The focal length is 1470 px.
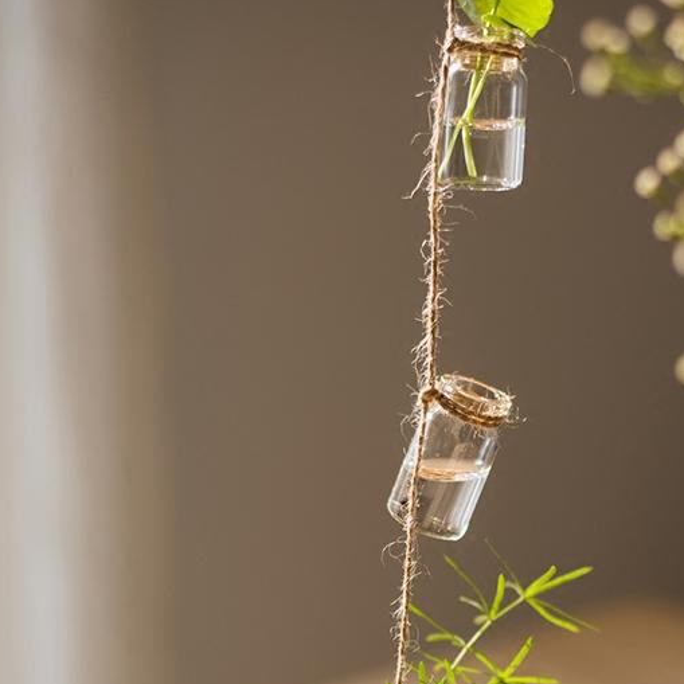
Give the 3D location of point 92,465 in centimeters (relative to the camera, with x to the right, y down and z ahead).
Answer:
(-33, 16, 195)

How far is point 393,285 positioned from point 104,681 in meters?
0.69

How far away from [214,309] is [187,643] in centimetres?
48

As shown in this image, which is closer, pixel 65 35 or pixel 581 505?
pixel 65 35

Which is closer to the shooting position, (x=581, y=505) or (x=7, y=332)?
(x=7, y=332)

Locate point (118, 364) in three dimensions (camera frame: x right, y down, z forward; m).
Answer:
(-0.30, 0.03, 1.98)

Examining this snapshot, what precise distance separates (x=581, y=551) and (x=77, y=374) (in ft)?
2.71

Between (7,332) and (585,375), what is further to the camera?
(585,375)

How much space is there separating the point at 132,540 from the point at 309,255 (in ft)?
1.54

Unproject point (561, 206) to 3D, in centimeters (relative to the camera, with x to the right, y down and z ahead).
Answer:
(32, -20, 217)

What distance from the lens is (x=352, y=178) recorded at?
2105 millimetres

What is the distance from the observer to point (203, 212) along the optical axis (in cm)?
204

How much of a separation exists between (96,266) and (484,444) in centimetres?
151

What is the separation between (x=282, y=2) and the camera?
2.04m

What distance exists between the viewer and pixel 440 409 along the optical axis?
477 mm

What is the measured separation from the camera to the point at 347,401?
214cm

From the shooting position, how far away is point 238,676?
7.06 feet

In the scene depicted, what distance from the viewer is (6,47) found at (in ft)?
5.95

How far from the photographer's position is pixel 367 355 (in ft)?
7.02

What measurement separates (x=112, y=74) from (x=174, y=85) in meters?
0.09

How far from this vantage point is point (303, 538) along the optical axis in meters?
2.14
